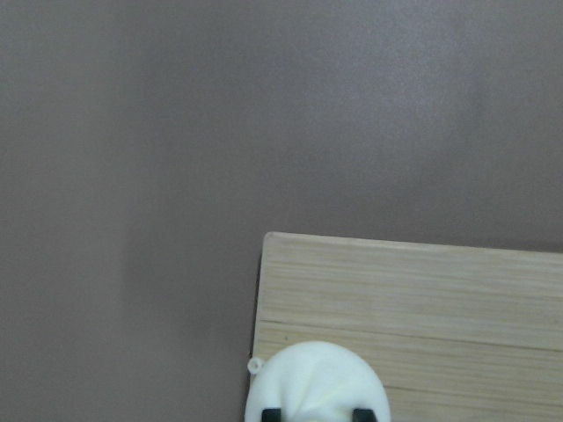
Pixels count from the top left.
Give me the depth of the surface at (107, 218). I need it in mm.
219 mm
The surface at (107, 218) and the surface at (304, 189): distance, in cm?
10.7 cm
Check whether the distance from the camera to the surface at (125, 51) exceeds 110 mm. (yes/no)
yes
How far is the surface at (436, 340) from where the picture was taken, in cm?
18.0 cm
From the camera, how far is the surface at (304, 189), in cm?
21.3 cm
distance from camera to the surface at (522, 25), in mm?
217 mm
